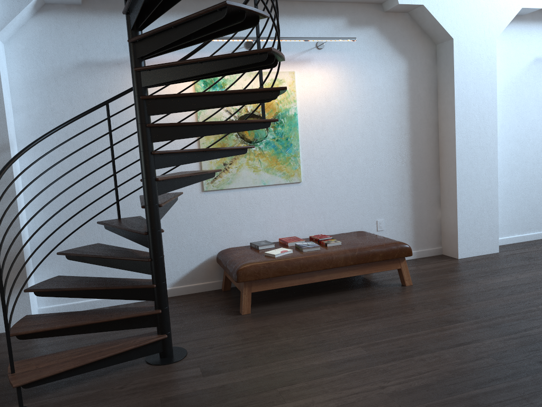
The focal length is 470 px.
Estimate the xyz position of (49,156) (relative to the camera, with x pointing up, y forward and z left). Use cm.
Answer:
(44, 441, 208)

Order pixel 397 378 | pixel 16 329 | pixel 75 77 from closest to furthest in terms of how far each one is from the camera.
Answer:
pixel 397 378, pixel 16 329, pixel 75 77

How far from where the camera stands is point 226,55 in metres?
2.88

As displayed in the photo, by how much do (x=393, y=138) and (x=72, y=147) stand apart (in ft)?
11.5

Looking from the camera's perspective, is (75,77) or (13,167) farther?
(75,77)

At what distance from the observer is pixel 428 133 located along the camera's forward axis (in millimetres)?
5658

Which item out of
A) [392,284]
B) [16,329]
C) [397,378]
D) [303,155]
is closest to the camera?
[397,378]

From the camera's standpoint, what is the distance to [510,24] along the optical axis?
19.3ft

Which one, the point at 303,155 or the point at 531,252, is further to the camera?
the point at 531,252

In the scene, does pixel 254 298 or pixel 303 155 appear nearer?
pixel 254 298

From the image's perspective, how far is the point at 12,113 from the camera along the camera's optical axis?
4.27m

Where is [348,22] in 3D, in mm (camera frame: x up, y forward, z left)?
(2009, 5217, -862)

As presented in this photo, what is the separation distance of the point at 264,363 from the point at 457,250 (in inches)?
131

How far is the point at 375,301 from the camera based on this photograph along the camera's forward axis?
14.1 ft

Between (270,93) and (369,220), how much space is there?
2.74 meters

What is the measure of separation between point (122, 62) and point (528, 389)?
4205mm

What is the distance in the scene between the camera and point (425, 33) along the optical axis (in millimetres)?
5524

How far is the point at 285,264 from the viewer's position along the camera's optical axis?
4264 mm

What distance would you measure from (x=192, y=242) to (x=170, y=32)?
251cm

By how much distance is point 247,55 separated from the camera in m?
2.87

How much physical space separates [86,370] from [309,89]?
11.6 feet

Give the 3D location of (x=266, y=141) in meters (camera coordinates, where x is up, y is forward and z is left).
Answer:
(0.67, 5.04, 0.05)

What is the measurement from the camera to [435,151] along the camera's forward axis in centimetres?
572
